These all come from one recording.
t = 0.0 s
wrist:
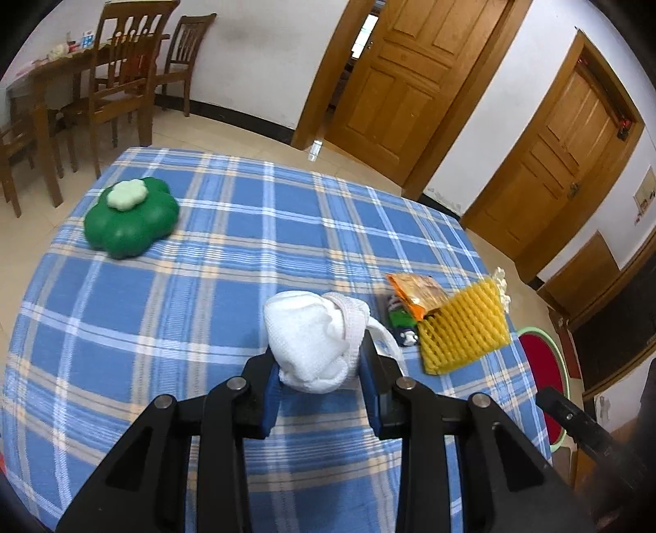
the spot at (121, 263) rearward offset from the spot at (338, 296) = 0.035 meters
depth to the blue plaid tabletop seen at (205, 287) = 0.176 meters
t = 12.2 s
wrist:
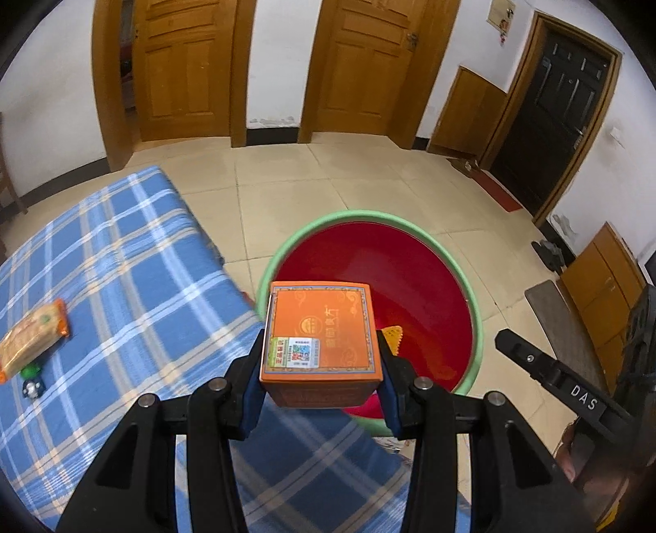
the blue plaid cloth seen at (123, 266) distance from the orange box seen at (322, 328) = 0.207 meters
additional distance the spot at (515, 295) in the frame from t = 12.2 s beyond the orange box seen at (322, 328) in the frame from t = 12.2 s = 0.950 meters
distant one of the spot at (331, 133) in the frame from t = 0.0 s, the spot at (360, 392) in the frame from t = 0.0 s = The spot at (331, 133) in the frame from t = 0.0 s
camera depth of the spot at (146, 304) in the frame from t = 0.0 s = 0.148 meters
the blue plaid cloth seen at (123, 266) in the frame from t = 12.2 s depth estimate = 0.179 meters
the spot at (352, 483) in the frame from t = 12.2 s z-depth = 0.113 meters
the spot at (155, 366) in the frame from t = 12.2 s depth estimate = 0.137 meters
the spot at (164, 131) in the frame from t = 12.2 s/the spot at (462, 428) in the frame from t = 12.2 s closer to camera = The spot at (462, 428) in the frame from t = 12.2 s
